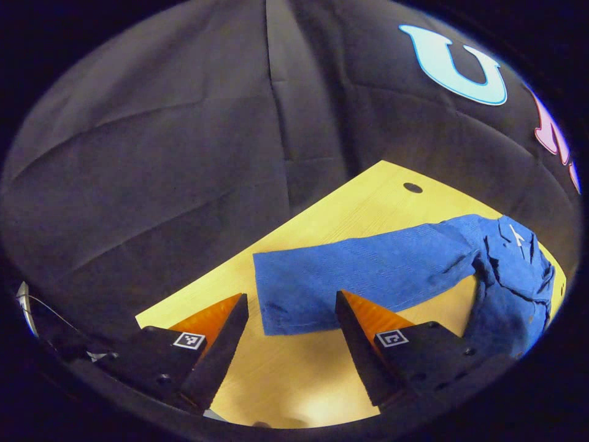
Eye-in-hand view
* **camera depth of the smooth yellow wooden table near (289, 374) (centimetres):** 14.6
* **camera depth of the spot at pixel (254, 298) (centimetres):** 22.2
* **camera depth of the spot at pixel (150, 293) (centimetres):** 52.4
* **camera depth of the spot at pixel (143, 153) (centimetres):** 37.7
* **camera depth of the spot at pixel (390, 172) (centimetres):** 51.6
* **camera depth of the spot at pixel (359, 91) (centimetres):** 45.1
